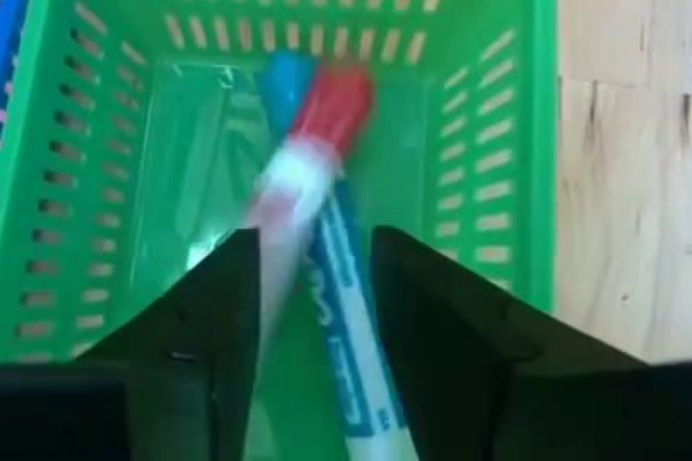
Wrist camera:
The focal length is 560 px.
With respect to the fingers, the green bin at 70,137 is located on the left.
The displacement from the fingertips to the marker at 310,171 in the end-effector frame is 0.0 cm to the left, 0.4 cm up and 3.5 cm forward.
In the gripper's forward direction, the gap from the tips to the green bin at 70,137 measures 3.1 cm.
